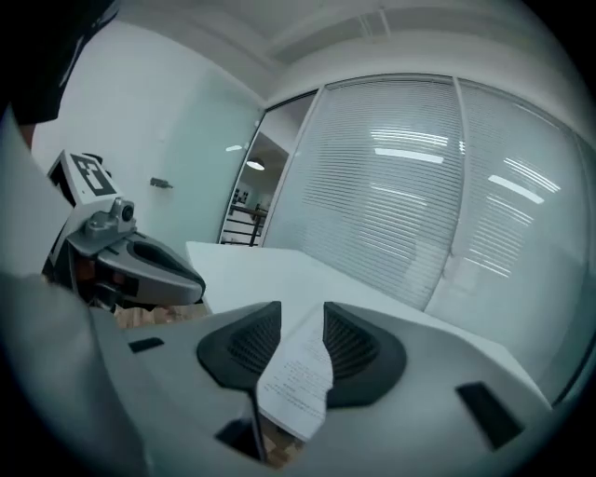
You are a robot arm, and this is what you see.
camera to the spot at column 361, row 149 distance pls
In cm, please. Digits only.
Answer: 69.3
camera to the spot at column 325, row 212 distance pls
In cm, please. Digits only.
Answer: 78.6
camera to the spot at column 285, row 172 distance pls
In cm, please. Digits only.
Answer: 100.4
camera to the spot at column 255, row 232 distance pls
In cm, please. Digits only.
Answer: 237.9
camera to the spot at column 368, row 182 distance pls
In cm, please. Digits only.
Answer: 66.0
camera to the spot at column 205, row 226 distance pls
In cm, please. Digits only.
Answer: 141.0
